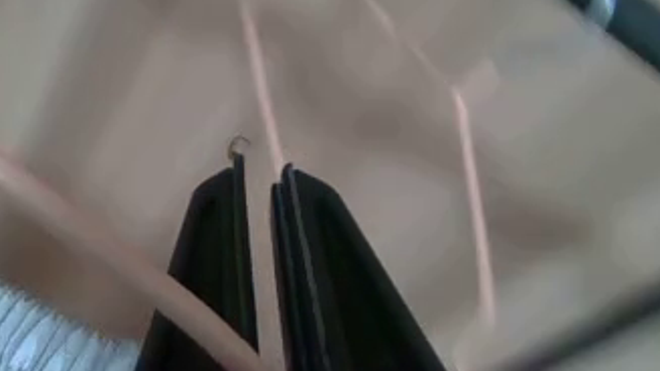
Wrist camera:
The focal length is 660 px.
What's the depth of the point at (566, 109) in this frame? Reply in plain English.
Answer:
From the viewpoint of this photo, the point at (566, 109) is 59.5 centimeters away.
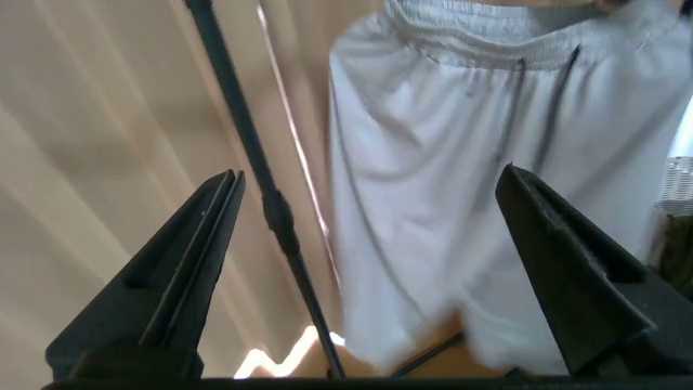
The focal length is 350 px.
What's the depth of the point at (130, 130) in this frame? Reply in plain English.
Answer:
From the viewpoint of this photo, the point at (130, 130) is 48.0 centimeters away.
